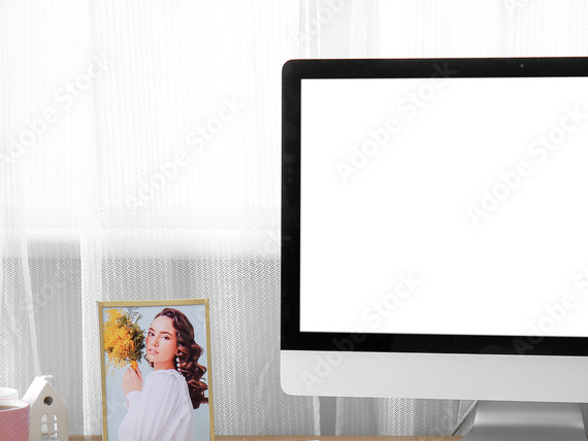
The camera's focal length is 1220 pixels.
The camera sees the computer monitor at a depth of 1.60 m.
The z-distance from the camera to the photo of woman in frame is 1.68 m.
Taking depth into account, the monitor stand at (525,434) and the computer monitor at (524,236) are 0.27 m apart.
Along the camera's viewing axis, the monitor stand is 1.66 m out.
